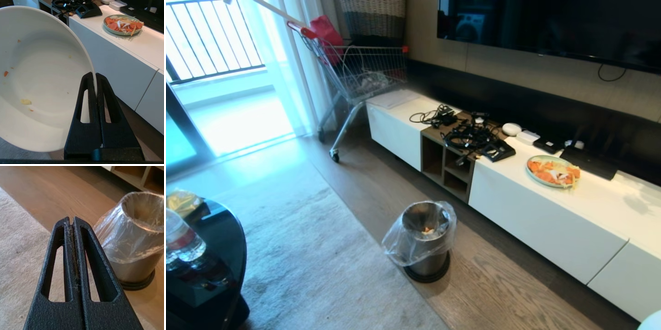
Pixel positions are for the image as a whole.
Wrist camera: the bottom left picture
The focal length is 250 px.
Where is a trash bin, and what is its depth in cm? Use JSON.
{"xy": [141, 239], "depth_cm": 73.7}
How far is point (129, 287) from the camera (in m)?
0.934
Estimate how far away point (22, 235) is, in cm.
110.6
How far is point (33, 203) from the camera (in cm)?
127.0
